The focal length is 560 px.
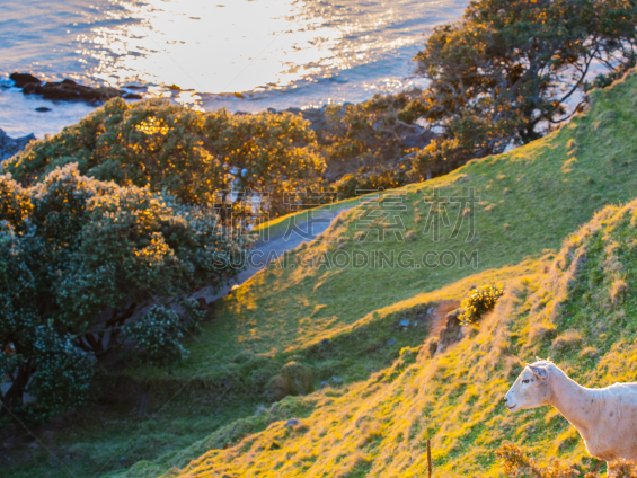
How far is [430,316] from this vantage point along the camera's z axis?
837 inches

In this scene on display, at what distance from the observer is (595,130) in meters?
27.9

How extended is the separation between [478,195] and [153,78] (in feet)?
209

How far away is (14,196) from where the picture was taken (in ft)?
86.8

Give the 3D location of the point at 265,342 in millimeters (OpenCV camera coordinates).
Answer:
(-2334, 4582, 25074)

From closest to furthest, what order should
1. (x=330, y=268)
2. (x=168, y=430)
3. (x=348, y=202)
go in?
(x=168, y=430) < (x=330, y=268) < (x=348, y=202)

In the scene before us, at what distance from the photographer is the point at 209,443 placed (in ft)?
59.9

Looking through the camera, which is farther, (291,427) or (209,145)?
(209,145)

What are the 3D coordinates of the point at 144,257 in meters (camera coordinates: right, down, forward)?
(-7.75, 0.83, 25.45)

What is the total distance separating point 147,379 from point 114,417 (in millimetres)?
1976

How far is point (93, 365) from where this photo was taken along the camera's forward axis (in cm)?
2399

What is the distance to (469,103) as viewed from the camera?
44796 millimetres

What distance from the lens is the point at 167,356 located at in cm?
2396

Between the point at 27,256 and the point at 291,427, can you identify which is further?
the point at 27,256

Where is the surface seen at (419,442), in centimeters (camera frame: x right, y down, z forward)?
(241, 482, 1322)

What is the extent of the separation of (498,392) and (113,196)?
20498mm

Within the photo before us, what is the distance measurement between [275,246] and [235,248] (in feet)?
16.8

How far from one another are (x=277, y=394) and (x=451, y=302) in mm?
7485

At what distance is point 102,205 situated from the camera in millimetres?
26477

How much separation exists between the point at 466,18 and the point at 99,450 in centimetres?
4174

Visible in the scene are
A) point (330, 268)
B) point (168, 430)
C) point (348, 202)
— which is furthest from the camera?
point (348, 202)

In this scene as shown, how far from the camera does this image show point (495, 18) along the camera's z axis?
42.0 meters

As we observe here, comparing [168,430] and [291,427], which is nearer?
[291,427]
